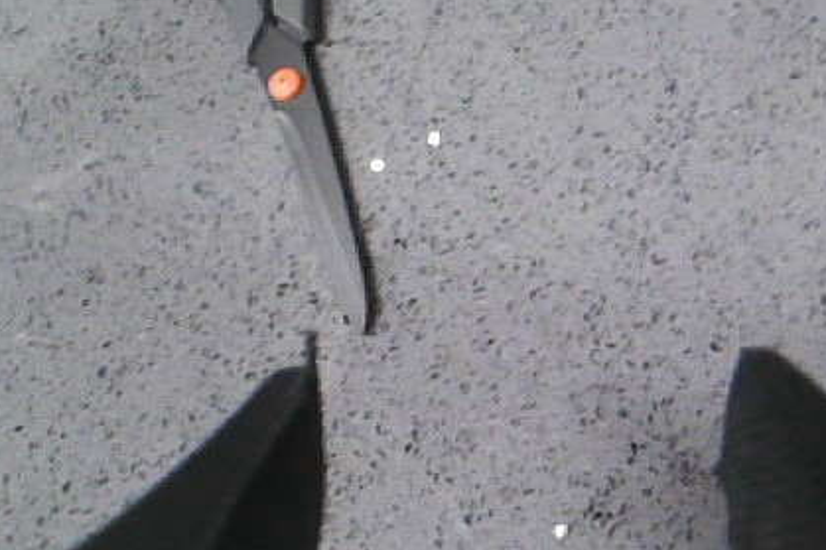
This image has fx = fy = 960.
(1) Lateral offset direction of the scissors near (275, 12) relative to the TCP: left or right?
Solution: left
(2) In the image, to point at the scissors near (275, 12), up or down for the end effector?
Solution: up
